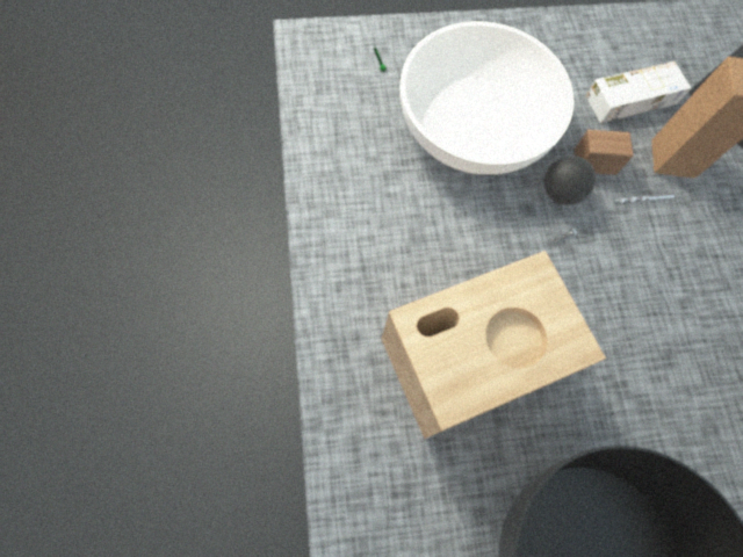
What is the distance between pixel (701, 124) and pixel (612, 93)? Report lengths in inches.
around 3.7 inches
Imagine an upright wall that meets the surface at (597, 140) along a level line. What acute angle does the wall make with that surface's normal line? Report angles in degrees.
around 0 deg
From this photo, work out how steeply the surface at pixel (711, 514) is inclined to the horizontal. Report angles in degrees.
around 83 deg
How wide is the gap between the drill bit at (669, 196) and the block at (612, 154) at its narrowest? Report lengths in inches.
around 1.0 inches
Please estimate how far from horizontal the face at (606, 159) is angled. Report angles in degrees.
around 88 deg
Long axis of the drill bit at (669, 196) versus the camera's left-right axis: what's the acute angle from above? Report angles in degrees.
around 7 deg
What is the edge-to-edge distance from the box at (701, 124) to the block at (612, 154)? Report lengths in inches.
around 1.4 inches
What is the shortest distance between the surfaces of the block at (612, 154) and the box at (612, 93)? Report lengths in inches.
around 1.3 inches
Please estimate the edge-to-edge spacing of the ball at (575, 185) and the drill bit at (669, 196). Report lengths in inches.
around 1.2 inches
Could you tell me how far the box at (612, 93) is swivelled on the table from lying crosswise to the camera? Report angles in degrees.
around 17 deg
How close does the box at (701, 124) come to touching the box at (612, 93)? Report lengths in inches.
around 1.2 inches
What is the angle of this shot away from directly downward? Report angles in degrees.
around 21 deg
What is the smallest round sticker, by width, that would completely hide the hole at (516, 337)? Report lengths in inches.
around 1.6 inches
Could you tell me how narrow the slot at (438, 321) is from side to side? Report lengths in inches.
around 0.6 inches
